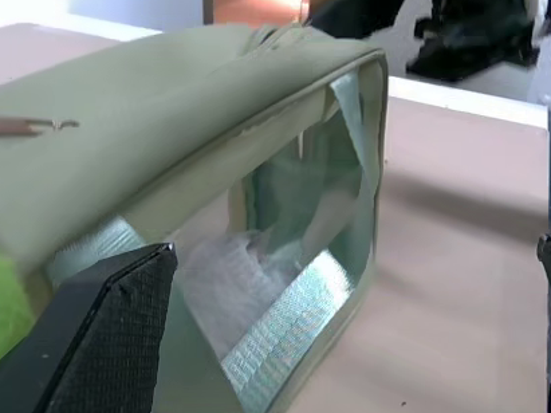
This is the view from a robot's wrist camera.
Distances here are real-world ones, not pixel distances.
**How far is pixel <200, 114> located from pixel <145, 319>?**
0.081 metres

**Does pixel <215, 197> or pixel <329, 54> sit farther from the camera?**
pixel <329, 54>

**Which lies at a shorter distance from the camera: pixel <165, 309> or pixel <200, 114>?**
pixel <165, 309>

